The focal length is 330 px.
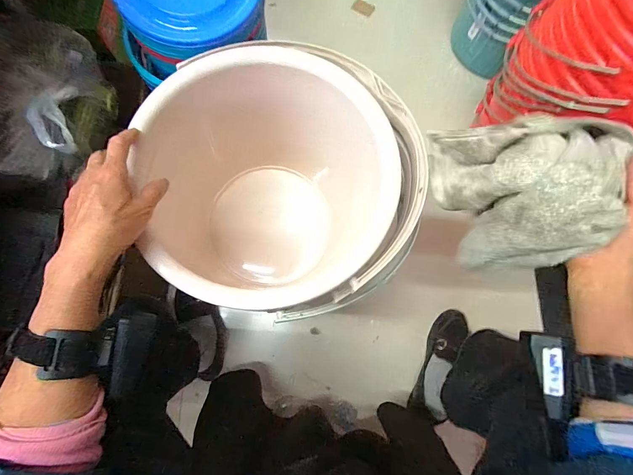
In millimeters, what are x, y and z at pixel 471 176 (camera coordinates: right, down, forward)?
(170, -69, 385)

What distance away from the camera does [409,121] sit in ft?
1.488

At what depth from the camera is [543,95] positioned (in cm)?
58.8

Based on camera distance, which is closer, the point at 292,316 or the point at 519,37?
the point at 292,316

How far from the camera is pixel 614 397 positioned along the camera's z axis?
301 mm

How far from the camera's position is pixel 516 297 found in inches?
30.13

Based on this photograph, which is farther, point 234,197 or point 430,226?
point 430,226

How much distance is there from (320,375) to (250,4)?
2.552ft

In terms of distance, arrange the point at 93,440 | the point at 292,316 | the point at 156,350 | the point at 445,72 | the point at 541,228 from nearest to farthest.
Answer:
1. the point at 93,440
2. the point at 541,228
3. the point at 292,316
4. the point at 156,350
5. the point at 445,72

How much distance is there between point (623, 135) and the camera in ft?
1.122

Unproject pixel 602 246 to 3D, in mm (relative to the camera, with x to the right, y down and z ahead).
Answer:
(253, 6, 322)

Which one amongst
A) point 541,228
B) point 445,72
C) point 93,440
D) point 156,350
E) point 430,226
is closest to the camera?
point 93,440

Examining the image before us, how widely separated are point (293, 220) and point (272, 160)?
12.1 centimetres

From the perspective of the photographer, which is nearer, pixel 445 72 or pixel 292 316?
pixel 292 316

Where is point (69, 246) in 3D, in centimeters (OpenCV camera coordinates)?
(-20.7, 0.8, 26.4)

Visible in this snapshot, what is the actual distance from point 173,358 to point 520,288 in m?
0.709

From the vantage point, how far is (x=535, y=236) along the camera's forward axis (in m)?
0.343

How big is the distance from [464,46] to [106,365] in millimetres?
1121

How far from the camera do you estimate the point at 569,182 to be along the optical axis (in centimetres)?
30.7

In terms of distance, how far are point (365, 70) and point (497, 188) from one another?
9.63 inches

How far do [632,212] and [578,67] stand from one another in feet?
1.040

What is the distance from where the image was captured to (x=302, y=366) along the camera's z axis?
2.741 ft

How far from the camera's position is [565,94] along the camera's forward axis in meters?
0.550
